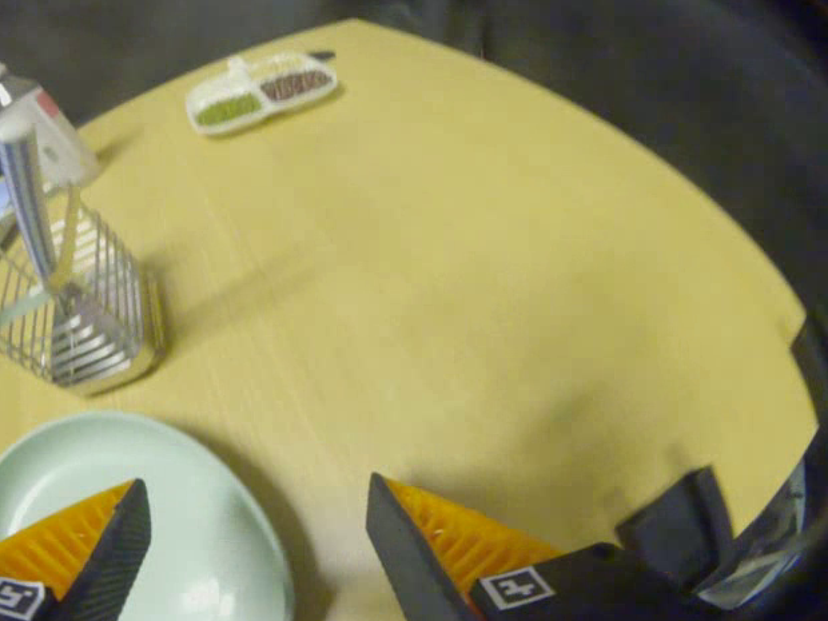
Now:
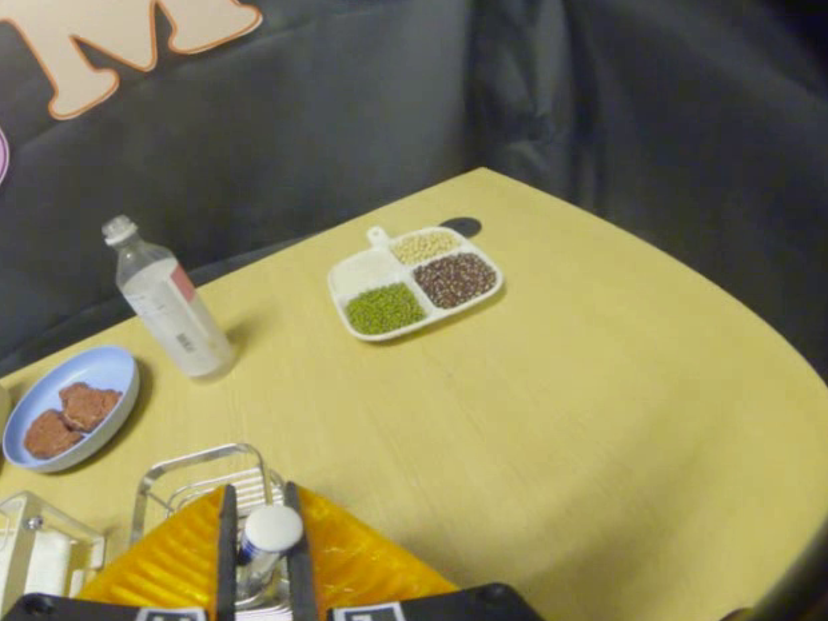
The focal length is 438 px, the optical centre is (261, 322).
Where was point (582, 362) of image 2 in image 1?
[407, 138]
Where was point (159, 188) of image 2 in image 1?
[42, 54]
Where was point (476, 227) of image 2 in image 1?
[329, 55]
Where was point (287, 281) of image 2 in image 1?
[153, 112]
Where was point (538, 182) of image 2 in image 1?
[410, 30]
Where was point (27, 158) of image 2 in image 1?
out of view
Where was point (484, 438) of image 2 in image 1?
[303, 195]
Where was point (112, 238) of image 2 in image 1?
out of view
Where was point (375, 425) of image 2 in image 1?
[208, 196]
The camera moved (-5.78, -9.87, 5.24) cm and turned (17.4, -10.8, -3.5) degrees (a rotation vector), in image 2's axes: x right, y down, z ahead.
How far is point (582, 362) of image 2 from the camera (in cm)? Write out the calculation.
Match in image 1: (407, 138)
Lens distortion: too large to triangulate
Estimated depth ≈ 26.4 cm
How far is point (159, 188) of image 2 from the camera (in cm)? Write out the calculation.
Match in image 1: (42, 54)
Lens distortion: too large to triangulate
Estimated depth ≈ 67.4 cm
